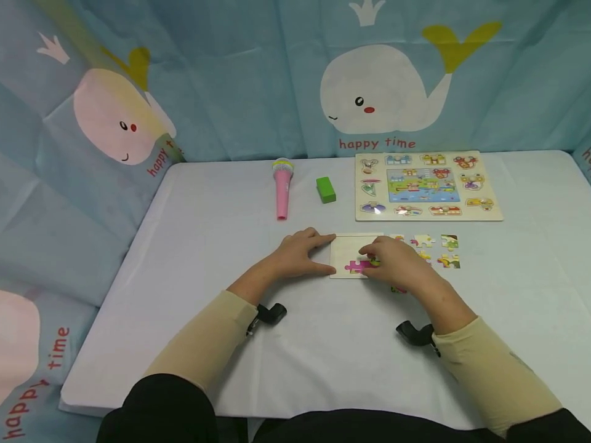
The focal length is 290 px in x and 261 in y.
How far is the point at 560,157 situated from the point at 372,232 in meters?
0.50

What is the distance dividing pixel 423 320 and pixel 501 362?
0.15 meters

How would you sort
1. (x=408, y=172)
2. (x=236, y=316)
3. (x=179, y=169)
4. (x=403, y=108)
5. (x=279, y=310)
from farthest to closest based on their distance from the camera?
(x=179, y=169) → (x=408, y=172) → (x=403, y=108) → (x=279, y=310) → (x=236, y=316)

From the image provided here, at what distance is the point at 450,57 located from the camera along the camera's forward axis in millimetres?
480

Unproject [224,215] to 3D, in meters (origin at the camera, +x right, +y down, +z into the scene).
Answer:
(-0.164, -0.015, 0.684)

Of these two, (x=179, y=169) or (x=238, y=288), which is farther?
(x=179, y=169)

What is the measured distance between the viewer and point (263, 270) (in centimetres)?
47.3

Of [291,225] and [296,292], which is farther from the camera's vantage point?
[291,225]

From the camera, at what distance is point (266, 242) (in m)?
0.63

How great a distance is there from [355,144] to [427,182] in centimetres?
20.2

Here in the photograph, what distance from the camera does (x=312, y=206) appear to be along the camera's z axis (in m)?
0.66

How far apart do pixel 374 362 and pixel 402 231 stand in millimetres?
279

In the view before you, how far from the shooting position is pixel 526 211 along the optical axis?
1.805ft

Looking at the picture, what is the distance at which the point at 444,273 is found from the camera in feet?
1.69

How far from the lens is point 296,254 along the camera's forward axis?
513mm

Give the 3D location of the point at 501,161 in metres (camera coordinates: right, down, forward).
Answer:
(0.487, -0.159, 0.640)

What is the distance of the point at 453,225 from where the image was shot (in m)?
0.56

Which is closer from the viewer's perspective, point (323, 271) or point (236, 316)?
point (236, 316)

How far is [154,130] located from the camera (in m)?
0.75

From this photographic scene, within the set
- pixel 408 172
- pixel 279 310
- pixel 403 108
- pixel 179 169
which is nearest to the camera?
pixel 279 310

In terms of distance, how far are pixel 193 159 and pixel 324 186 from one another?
1.270 ft

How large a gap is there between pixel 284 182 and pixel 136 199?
350 mm

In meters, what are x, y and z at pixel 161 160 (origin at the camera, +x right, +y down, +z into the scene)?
(-0.346, -0.177, 0.778)
